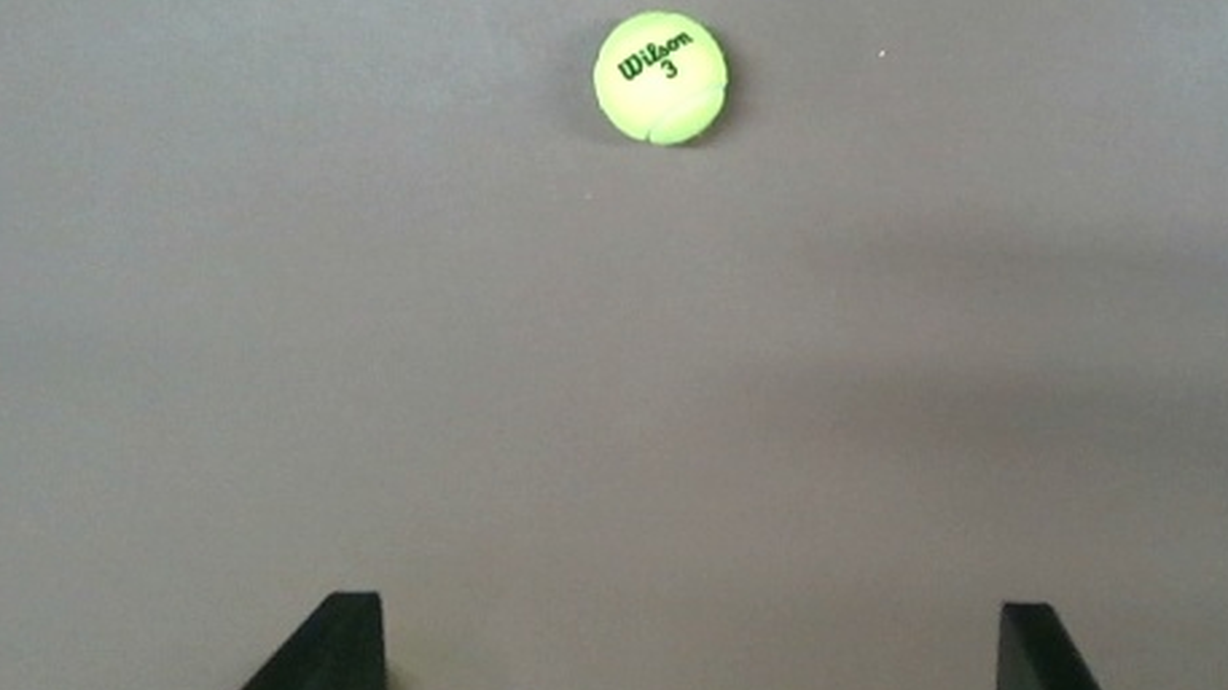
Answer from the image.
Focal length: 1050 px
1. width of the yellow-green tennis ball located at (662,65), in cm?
About 6.7 cm.
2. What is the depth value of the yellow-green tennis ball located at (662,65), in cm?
About 52.4 cm.
